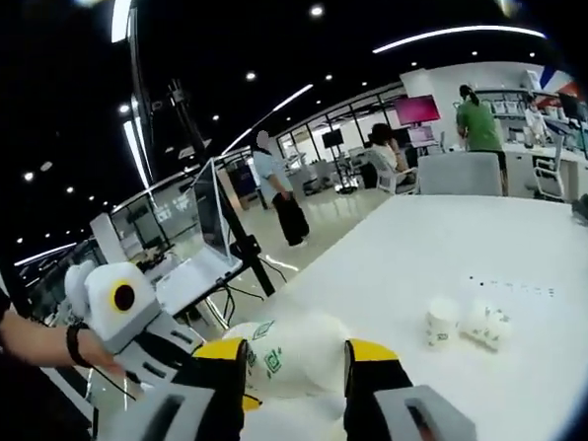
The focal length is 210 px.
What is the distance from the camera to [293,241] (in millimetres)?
2698

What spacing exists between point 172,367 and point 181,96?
0.68 m

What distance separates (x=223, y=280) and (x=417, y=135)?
2858 mm

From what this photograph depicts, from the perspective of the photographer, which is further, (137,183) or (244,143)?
(244,143)

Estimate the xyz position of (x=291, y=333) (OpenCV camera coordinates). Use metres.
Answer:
(-0.001, 0.057, 0.094)

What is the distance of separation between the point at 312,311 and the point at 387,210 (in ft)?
2.04

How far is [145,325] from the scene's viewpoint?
14.0 cm

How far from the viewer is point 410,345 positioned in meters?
0.26

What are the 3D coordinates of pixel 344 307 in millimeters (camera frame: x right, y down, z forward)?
(113, 191, 419)

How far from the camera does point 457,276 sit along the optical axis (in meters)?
0.35

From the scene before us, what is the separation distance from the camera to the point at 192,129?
20.16 inches

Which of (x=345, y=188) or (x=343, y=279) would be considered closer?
(x=343, y=279)

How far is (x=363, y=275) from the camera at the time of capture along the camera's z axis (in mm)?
503

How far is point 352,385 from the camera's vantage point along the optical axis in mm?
59

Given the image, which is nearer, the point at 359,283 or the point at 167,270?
the point at 359,283

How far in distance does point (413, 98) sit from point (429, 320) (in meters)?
2.82

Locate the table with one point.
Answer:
(451, 254)

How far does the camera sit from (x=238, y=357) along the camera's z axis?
0.243 feet

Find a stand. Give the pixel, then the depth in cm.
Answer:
(262, 273), 64.0 cm
